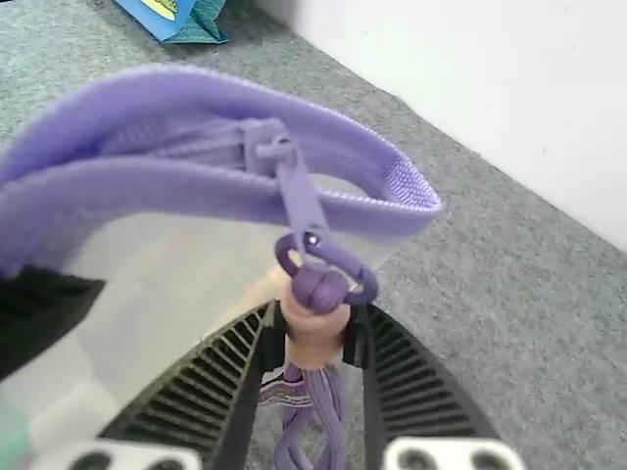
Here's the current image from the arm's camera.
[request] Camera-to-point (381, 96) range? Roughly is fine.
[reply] 20 inches
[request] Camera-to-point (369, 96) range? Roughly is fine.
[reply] 19 inches
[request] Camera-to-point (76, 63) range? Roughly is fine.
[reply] 18 inches
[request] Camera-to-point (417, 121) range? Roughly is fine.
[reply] 19 inches
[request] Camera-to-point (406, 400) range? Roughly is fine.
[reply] 3 inches
